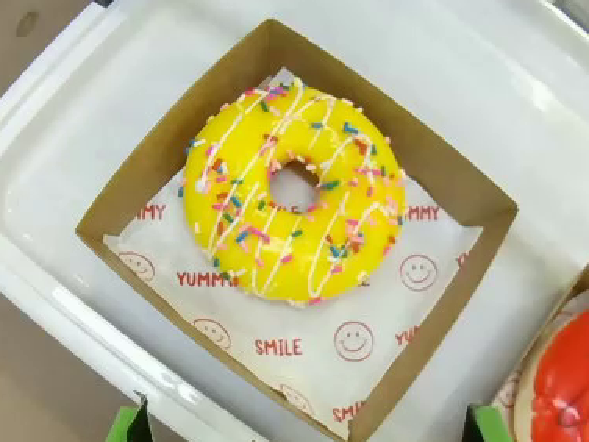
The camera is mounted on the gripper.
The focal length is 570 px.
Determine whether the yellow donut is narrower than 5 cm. no
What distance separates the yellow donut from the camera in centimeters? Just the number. 21.8
